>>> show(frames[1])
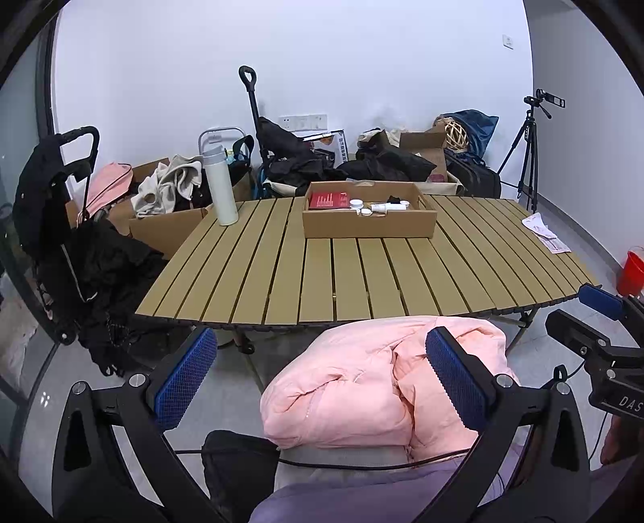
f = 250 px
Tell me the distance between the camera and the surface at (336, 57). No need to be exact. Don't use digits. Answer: Ninety-two centimetres
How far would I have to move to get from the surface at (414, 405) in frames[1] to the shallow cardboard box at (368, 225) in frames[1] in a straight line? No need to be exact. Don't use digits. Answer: Thirty-nine centimetres
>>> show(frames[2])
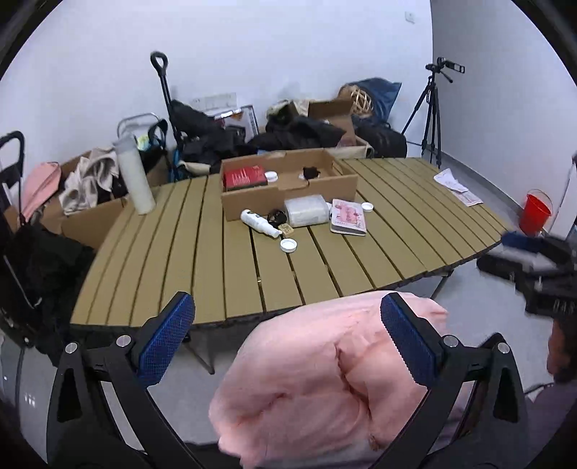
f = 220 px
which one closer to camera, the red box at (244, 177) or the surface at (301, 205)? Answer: The surface at (301, 205)
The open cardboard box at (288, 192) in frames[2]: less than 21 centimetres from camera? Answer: No
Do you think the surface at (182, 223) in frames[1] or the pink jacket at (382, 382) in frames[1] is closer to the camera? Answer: The pink jacket at (382, 382) in frames[1]
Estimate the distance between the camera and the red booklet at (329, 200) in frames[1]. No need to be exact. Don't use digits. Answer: Sixty-five centimetres
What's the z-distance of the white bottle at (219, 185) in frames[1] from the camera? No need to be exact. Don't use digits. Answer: Sixty centimetres
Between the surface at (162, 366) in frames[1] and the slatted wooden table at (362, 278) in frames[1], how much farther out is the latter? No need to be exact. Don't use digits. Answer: Thirty-eight centimetres
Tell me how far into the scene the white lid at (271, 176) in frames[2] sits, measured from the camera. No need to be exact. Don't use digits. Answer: Sixty centimetres
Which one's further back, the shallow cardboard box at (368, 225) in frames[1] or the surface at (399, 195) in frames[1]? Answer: The surface at (399, 195) in frames[1]
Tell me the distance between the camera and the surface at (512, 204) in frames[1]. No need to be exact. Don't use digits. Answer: Seventy-one centimetres
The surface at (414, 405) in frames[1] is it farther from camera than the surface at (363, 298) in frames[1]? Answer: No
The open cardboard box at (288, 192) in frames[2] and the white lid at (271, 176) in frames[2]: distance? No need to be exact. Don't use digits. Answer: Sixteen centimetres
